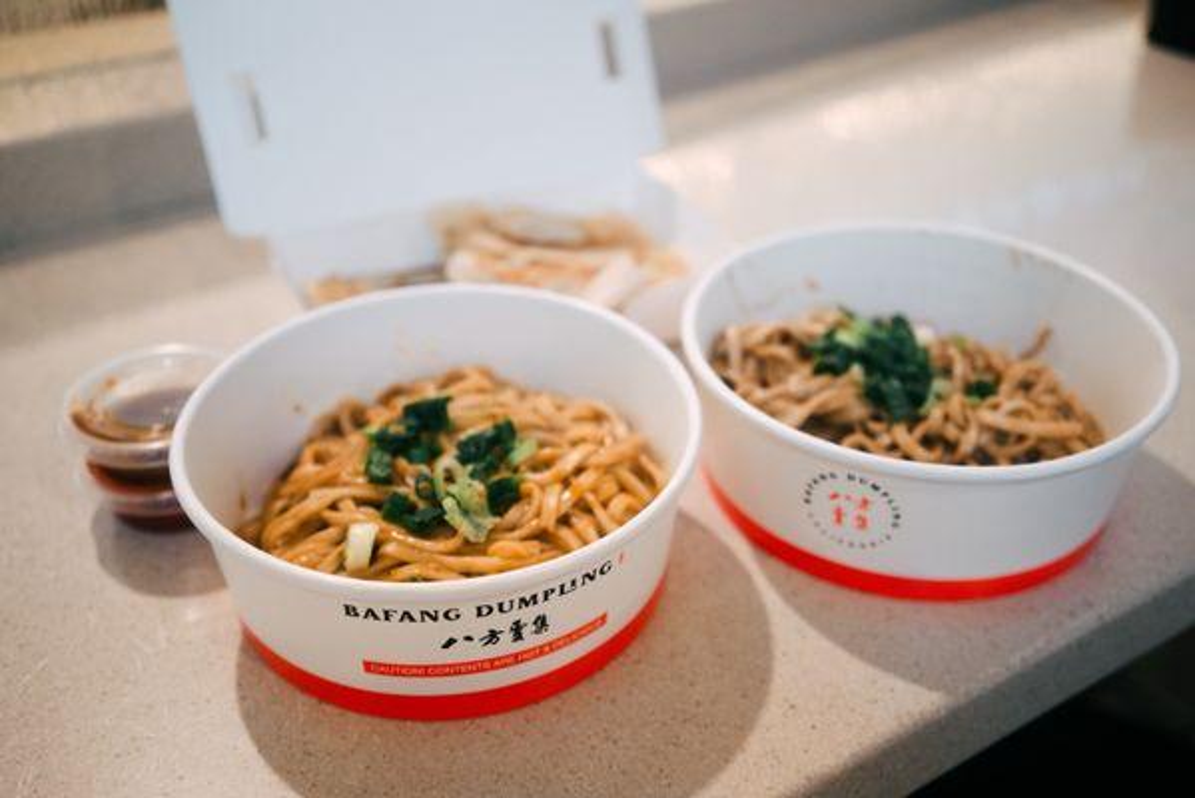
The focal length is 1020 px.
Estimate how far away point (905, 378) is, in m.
0.400
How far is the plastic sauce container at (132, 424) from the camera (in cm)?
37.7
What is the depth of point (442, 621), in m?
0.328
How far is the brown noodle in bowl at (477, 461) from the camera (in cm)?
36.0
